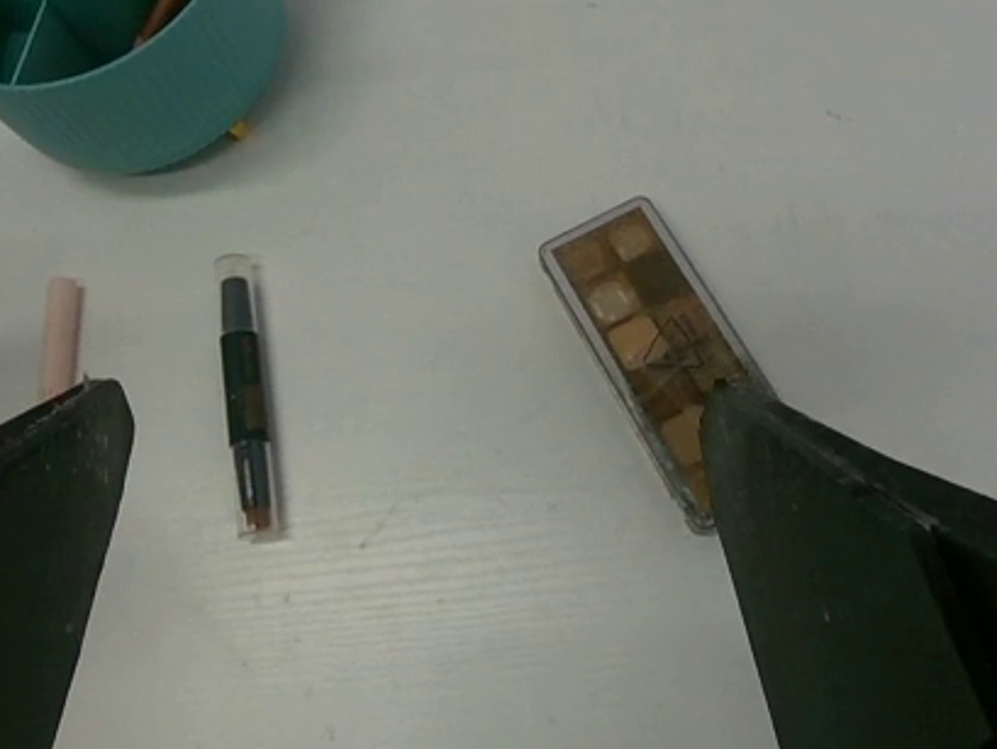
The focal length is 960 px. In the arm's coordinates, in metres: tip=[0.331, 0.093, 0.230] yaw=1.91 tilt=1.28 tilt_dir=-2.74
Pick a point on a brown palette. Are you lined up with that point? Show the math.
Brown palette: at (647, 318)
Spot straight below the gripper: (529, 571)
Error right in the image ≈ 0.050 m
Error up in the image ≈ 0.095 m
Image right, in the arm's axes = (cos(yaw), sin(yaw)) = (cos(1.91), sin(1.91)) = (-0.333, 0.943)
Image up, in the arm's axes = (-sin(yaw), cos(yaw)) = (-0.943, -0.333)
Move = error right × image right + error up × image up = 0.050 × (-0.333, 0.943) + 0.095 × (-0.943, -0.333) = (-0.106, 0.016) m
New position = tip + move = (0.331, 0.093) + (-0.106, 0.016) = (0.225, 0.109) m
Distance to move = √((-0.106)² + 0.016²) = 0.107 m
Lined up (within 0.02 m)? 0.107 ≥ 0.02, so no
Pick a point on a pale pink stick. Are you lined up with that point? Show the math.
Pale pink stick: at (62, 318)
Spot straight below the gripper: (529, 571)
Error right in the image ≈ -0.205 m
Error up in the image ≈ 0.111 m
Image right, in the arm's axes = (cos(yaw), sin(yaw)) = (cos(1.91), sin(1.91)) = (-0.333, 0.943)
Image up, in the arm's axes = (-sin(yaw), cos(yaw)) = (-0.943, -0.333)
Move = error right × image right + error up × image up = -0.205 × (-0.333, 0.943) + 0.111 × (-0.943, -0.333) = (-0.036, -0.230) m
New position = tip + move = (0.331, 0.093) + (-0.036, -0.230) = (0.295, -0.137) m
Distance to move = √((-0.036)² + (-0.230)²) = 0.233 m
Lined up (within 0.02 m)? 0.233 ≥ 0.02, so no
